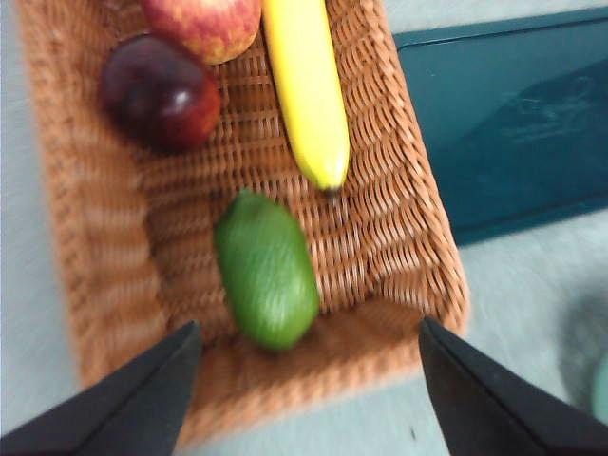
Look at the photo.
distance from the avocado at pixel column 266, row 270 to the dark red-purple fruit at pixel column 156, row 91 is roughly 106 millimeters
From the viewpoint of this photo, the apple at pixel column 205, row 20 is 234 millimeters away.
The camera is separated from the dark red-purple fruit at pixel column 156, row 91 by 220 millimeters.
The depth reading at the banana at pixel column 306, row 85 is 258 millimeters.
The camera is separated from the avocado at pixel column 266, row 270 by 217 millimeters.
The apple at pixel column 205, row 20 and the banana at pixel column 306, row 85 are 65 millimeters apart.
